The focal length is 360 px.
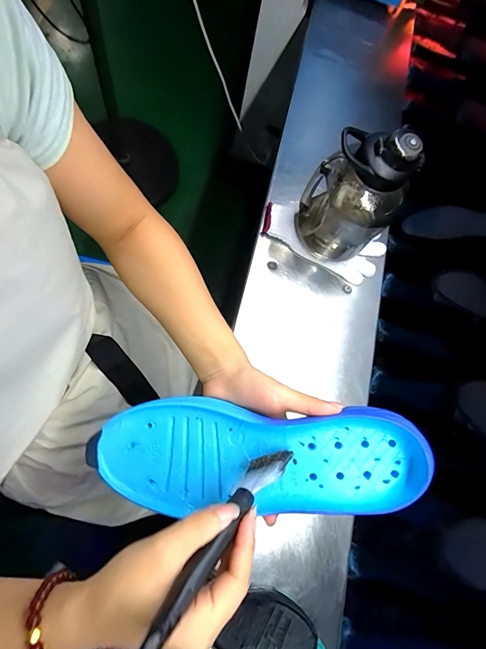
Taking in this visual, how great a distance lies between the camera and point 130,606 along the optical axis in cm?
20.5

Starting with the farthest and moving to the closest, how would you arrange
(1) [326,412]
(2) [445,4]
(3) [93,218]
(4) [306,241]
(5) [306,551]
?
1. (2) [445,4]
2. (4) [306,241]
3. (5) [306,551]
4. (3) [93,218]
5. (1) [326,412]

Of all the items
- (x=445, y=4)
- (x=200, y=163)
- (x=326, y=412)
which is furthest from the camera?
(x=200, y=163)

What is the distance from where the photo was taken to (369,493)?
0.982 feet

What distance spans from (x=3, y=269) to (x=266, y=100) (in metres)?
1.162

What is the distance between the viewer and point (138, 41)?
145.0cm

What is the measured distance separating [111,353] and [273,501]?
0.220 meters

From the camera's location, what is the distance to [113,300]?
46.4cm

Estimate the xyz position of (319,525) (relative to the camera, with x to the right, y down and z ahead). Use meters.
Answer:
(0.109, 0.285, 0.508)

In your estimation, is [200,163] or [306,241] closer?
[306,241]

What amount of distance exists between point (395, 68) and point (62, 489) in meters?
1.036

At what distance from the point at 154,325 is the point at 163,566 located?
1.166 feet

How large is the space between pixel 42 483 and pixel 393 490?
349mm

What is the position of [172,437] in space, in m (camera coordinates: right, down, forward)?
(-0.064, 0.101, 0.322)

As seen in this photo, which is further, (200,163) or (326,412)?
(200,163)

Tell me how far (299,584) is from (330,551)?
0.059 meters

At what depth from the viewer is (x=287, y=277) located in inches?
24.74

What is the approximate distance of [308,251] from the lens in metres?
0.623

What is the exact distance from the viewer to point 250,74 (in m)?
1.107

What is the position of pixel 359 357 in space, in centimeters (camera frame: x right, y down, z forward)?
(19.1, 5.4, 58.7)

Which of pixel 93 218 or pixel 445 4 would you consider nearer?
pixel 93 218

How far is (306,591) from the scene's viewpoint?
1.597ft

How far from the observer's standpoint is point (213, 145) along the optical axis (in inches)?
55.60
